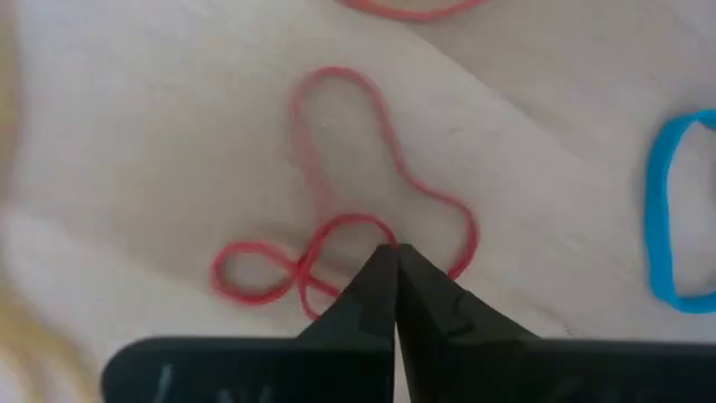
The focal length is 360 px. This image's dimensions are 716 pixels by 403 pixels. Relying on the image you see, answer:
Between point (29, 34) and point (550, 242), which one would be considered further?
point (550, 242)

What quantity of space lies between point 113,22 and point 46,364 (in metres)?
0.100

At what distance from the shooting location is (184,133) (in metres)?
0.096

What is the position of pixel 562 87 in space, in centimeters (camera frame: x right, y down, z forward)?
(6.0, -3.3, 10.6)

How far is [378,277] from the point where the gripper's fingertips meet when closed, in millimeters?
31

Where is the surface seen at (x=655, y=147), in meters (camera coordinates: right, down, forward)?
(0.095, -0.017, 0.115)

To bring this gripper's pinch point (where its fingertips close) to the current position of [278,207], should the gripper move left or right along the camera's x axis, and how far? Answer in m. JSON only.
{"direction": "left", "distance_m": 0.033}

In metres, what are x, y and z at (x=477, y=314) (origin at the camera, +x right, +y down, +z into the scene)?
(0.021, 0.020, 0.064)

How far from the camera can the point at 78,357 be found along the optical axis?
4.28 inches

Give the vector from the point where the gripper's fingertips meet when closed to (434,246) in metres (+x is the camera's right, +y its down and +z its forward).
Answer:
(0.014, -0.004, 0.005)

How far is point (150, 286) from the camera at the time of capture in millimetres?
106

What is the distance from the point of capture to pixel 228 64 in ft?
0.307

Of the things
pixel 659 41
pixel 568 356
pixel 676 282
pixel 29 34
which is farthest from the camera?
pixel 676 282

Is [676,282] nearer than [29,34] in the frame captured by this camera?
No

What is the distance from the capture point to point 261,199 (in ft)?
0.340

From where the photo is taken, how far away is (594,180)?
11.5 centimetres

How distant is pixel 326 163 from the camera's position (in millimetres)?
103

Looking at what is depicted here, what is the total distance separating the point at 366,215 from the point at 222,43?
0.197 ft

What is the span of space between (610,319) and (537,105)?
0.084 meters

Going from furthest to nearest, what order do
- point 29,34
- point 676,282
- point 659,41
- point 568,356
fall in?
point 676,282
point 659,41
point 29,34
point 568,356

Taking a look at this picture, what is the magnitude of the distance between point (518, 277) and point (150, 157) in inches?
4.64

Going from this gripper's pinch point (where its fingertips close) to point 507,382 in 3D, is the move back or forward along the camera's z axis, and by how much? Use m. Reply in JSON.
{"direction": "back", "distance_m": 0.069}

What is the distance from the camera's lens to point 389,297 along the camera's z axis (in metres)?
0.070

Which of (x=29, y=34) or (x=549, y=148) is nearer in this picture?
(x=29, y=34)

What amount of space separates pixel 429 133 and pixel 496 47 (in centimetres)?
3.0

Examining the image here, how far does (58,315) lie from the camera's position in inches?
4.12

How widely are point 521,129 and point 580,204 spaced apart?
3.3 cm
